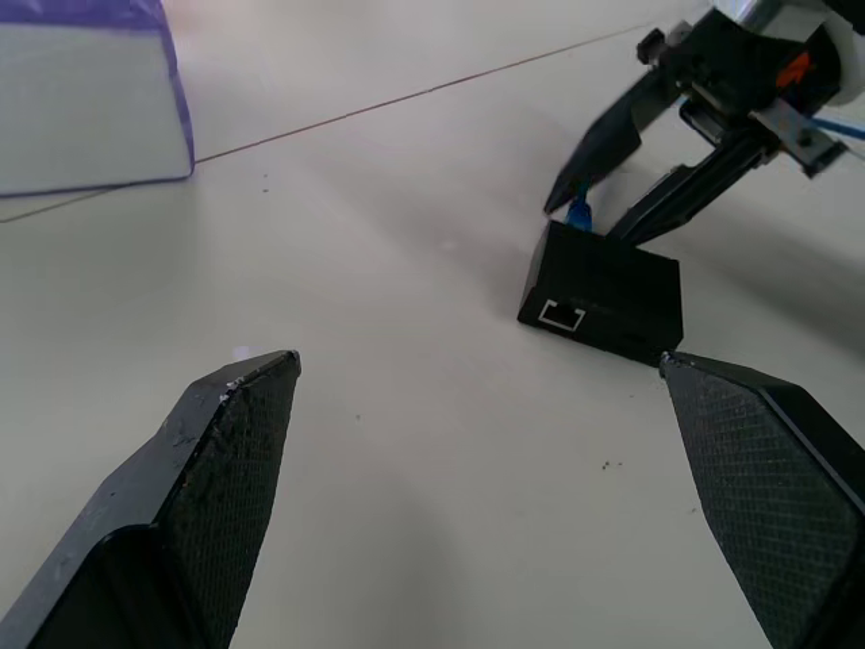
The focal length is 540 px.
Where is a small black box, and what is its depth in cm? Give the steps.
Pixel: (604, 294)
Opposite edges: (531, 268), (681, 318)
Size in the image = √((681 − 531)² + (318 − 268)²) = 158 px
Physical size ≈ 5.8 cm
Distance = focal length × physical size / size in the image = 540 × 5.8 / 158 = 19.8 cm
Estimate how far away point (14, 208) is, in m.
0.188
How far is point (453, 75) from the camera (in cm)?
32.0
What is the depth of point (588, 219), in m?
0.234
